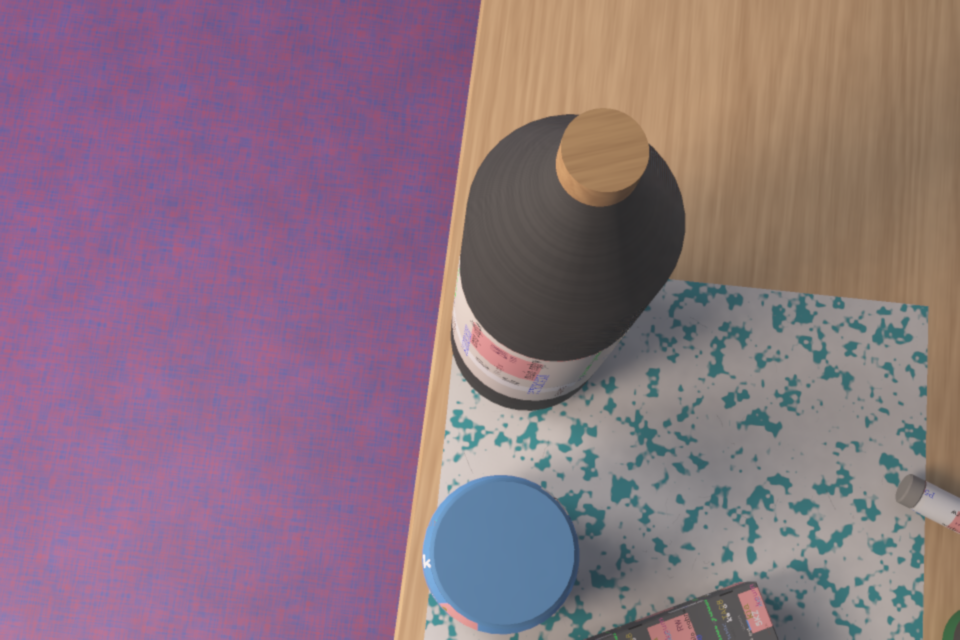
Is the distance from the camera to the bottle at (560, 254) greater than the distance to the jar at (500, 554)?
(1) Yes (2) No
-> (2) No
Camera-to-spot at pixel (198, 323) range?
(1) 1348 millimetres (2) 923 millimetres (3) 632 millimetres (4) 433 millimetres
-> (1) 1348 millimetres
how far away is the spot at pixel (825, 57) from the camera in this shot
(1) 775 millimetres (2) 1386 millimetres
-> (1) 775 millimetres
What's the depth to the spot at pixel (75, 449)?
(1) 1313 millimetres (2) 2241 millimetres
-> (1) 1313 millimetres
